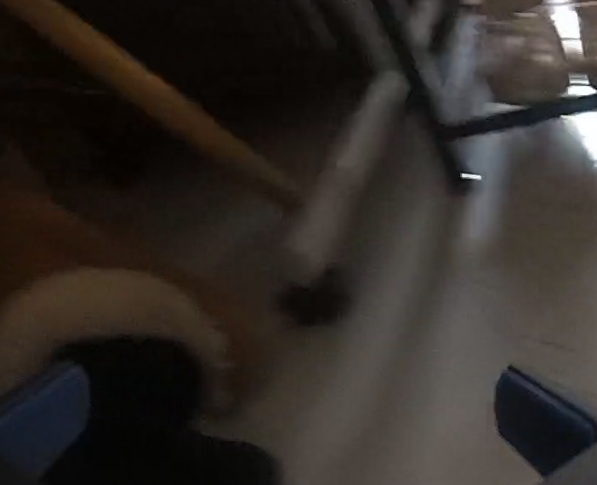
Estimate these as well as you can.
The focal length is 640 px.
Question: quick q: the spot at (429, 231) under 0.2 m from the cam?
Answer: no

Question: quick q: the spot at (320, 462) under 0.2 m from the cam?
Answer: no

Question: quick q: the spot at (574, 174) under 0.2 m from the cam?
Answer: no

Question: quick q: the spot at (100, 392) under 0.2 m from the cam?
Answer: no

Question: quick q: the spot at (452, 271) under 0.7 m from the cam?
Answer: yes

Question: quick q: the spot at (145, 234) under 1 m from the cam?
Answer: yes

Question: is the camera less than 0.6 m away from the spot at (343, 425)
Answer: yes

